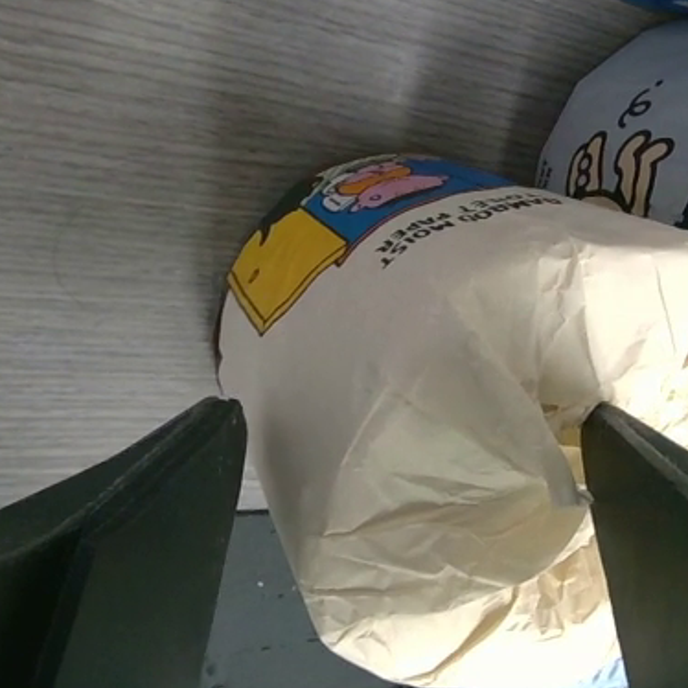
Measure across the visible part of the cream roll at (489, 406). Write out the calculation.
Actual size ≈ 10.6 cm
Edges: (419, 687), (544, 192)
Apparent size = sqrt((544 - 419)^2 + (687 - 192)^2) = 511 px
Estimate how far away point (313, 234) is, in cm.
17.4
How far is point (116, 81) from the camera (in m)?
0.18
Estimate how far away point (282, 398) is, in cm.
15.4
